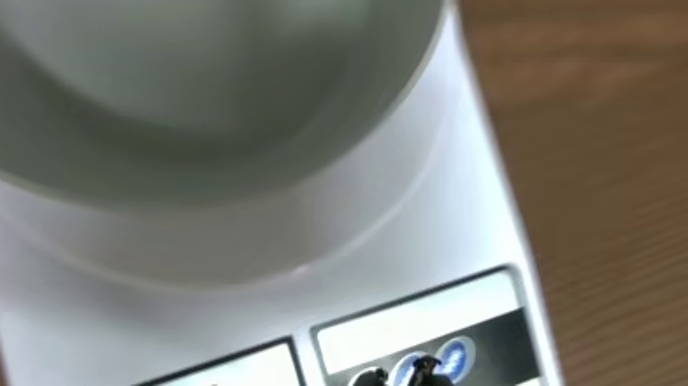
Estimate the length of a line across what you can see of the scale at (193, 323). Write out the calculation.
Physical span ~ 15.3 cm
Edge pixels: (5, 379), (519, 223)
Apparent span = sqrt((519 - 5)**2 + (379 - 223)**2) = 537 px
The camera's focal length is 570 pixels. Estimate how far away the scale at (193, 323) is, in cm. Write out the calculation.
Depth = focal length * physical span / apparent span = 570 * 15.3 / 537 = 16.2 cm
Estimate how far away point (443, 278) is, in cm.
17.9
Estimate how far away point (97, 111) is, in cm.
14.6
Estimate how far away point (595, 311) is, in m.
0.212
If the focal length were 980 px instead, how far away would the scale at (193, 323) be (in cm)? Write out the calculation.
Depth = focal length * physical span / apparent span = 980 * 15.3 / 537 = 27.9 cm
